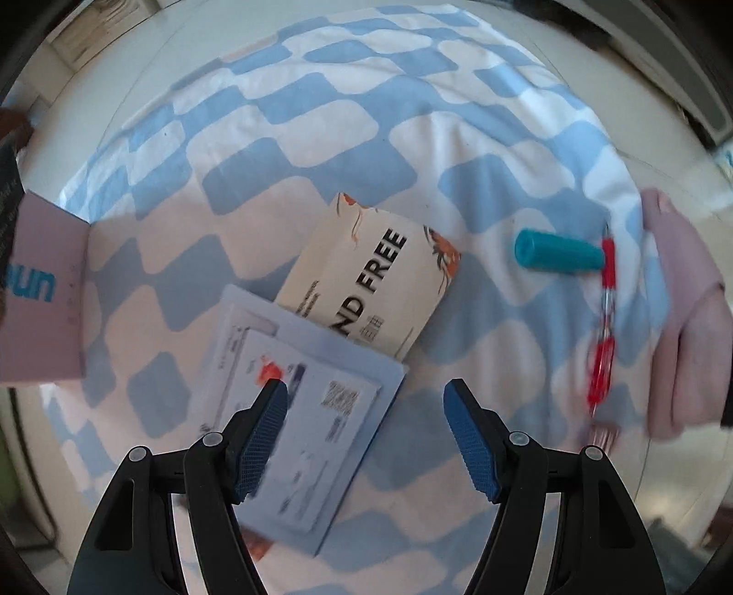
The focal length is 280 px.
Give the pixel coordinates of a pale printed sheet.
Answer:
(298, 411)

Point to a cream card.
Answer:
(371, 289)

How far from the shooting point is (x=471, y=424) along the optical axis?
0.08m

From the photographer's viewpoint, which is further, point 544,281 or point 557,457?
point 544,281

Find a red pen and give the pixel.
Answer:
(604, 330)

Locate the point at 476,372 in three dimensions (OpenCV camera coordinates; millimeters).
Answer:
(68, 37, 156)

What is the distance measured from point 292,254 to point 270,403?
0.10m

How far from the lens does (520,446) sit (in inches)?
2.56

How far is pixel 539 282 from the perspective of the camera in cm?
16.5

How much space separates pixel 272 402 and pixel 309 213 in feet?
0.40

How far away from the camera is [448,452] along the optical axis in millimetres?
148

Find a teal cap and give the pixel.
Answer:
(557,253)

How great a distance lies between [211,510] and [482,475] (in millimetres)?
73

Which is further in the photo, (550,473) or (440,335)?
(440,335)

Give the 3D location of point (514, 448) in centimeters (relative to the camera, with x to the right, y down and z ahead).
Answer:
(4.3, 3.9, 6.5)

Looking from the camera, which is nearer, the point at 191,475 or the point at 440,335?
the point at 191,475

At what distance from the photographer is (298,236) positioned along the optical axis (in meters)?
0.17

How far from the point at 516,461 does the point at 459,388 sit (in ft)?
0.14

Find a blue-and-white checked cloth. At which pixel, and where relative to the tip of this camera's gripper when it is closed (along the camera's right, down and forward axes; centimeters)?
(293, 114), offset (-5.6, -19.5, 5.6)

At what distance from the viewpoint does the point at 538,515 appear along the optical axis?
0.04m

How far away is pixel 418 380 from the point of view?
15.4 centimetres

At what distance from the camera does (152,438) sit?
0.14 meters
